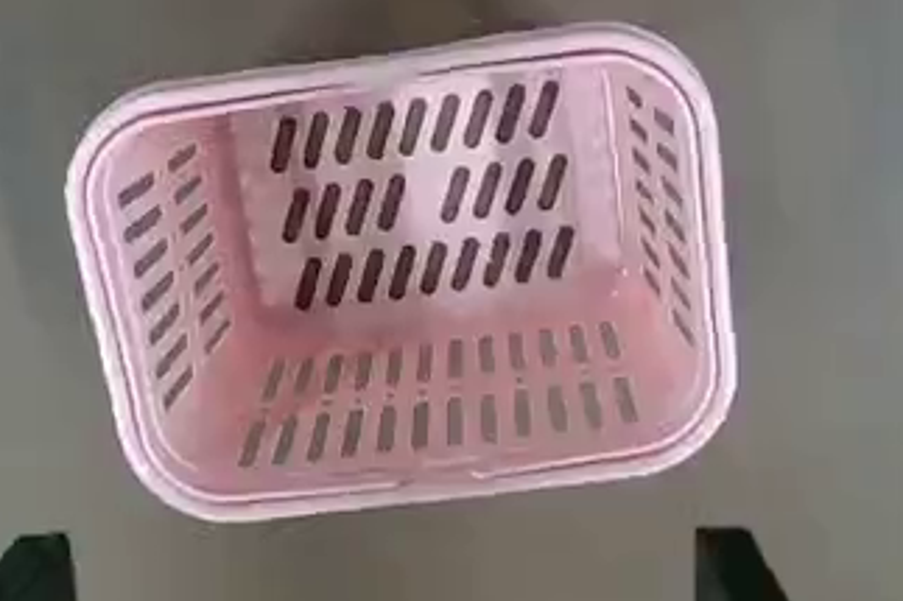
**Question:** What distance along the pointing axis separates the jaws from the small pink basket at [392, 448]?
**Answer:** 0.348 metres

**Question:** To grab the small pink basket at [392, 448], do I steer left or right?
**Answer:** Left

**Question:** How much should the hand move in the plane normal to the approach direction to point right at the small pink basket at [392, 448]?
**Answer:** Left: 0.022 metres, down: 0.125 metres

